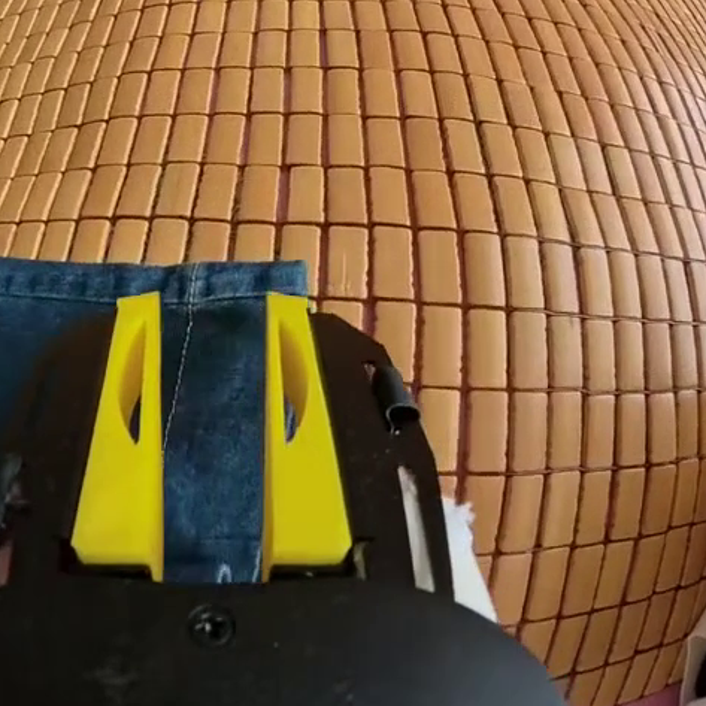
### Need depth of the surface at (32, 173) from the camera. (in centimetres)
19.7

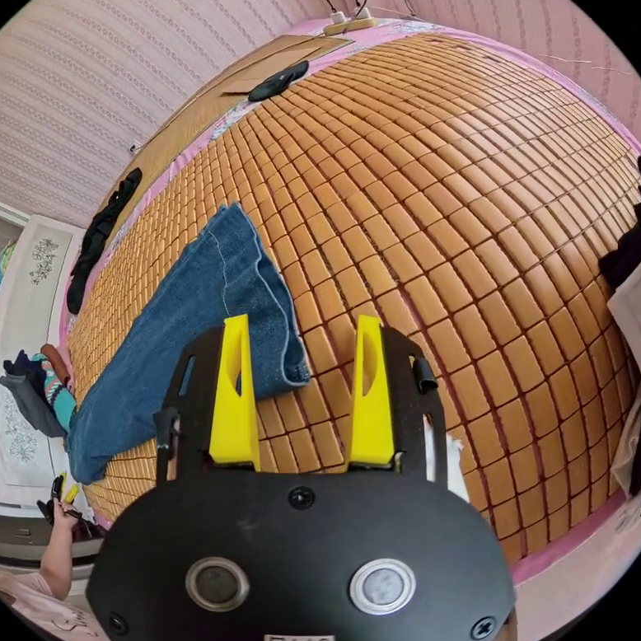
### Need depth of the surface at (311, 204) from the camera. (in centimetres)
23.7

